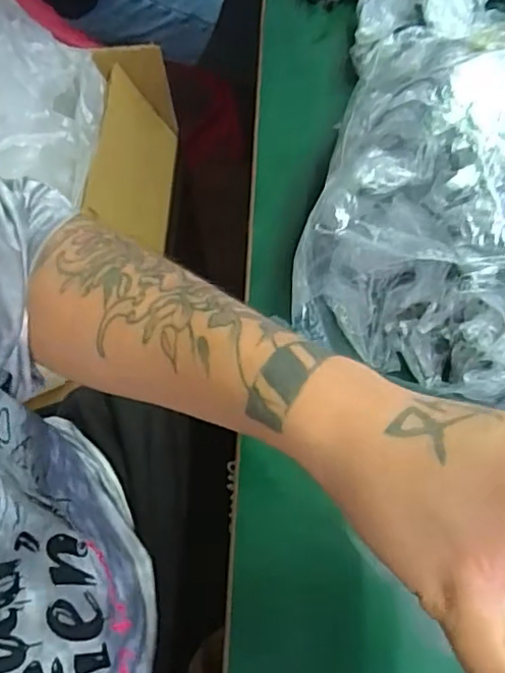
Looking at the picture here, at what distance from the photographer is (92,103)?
769mm

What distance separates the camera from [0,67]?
636mm

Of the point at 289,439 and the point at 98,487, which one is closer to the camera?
the point at 289,439

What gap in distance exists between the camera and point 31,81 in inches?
26.22

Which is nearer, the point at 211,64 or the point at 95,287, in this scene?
the point at 95,287

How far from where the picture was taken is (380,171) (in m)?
0.371

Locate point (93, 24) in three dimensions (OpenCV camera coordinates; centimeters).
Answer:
(-22.7, -44.6, 87.3)

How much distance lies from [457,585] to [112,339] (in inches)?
7.67

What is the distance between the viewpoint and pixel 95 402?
576 mm

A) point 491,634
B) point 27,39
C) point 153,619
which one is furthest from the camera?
point 27,39

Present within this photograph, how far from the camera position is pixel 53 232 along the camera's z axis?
0.335 meters

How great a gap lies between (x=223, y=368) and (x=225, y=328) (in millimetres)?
24

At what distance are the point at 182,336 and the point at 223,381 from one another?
3.8cm

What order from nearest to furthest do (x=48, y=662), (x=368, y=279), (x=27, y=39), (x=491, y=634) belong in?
(x=491, y=634)
(x=48, y=662)
(x=368, y=279)
(x=27, y=39)

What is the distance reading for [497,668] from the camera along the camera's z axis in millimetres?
209

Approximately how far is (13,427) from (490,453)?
268 mm

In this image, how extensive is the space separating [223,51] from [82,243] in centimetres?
87.2

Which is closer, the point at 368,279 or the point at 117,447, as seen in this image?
the point at 368,279

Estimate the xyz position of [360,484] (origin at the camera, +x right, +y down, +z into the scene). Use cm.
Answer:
(4.1, 5.5, 22.7)

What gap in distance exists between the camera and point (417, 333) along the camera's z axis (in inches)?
16.44

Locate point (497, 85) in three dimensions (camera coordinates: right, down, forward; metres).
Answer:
(0.152, -0.156, 0.372)

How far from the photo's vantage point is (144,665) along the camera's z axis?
0.426m

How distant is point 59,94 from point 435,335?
0.548 m
